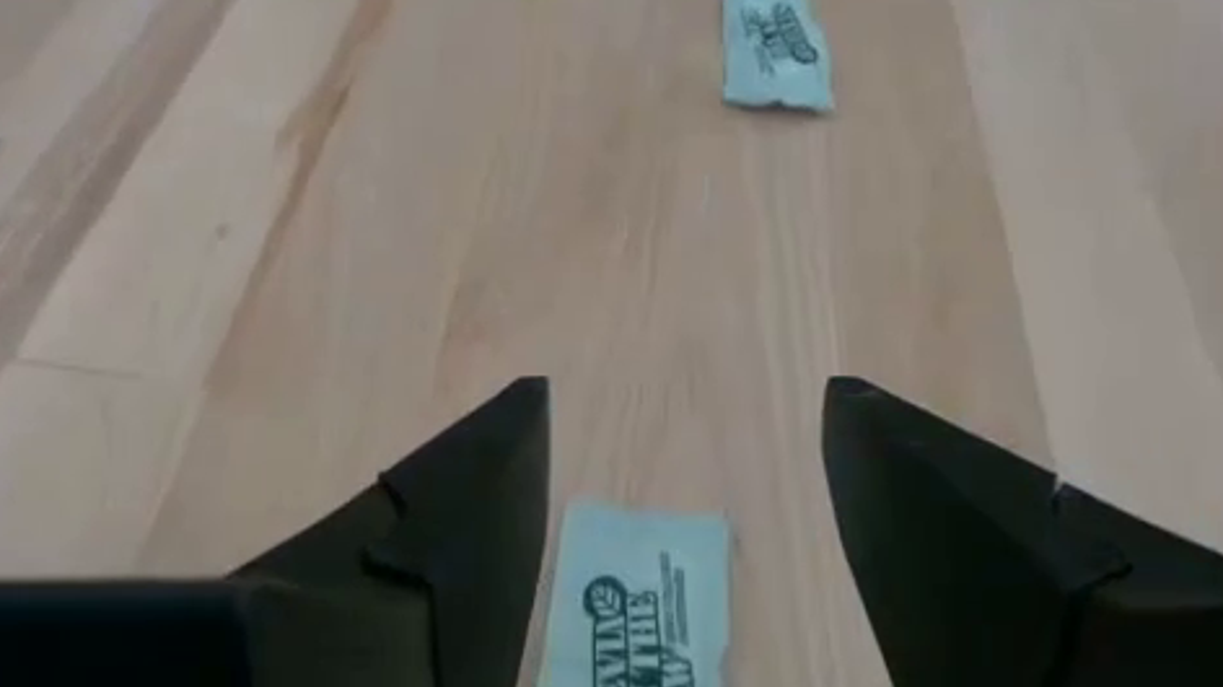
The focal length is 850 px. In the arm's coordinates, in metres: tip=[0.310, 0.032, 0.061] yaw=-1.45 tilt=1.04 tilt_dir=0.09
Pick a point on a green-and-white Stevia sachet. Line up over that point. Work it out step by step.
Green-and-white Stevia sachet: at (641, 587)
Where the gripper would land: (631, 601)
Offset right in the picture ~ 0.002 m
Offset up in the picture ~ 0.003 m
Picture right, in the arm's axes = (cos(yaw), sin(yaw)) = (cos(-1.45), sin(-1.45)) = (0.121, -0.993)
Picture up, in the arm's axes = (-sin(yaw), cos(yaw)) = (0.993, 0.121)
Move = offset right * picture right + offset up * picture up = 0.002 * (0.121, -0.993) + 0.003 * (0.993, 0.121) = (0.003, -0.002) m
Goal = tip + move = (0.310, 0.032) + (0.003, -0.002) = (0.313, 0.030) m
Length of the move = sqrt(0.003**2 + (-0.002)**2) = 0.004 m
Lined up already (within 0.02 m)? 0.004 < 0.02, so yes
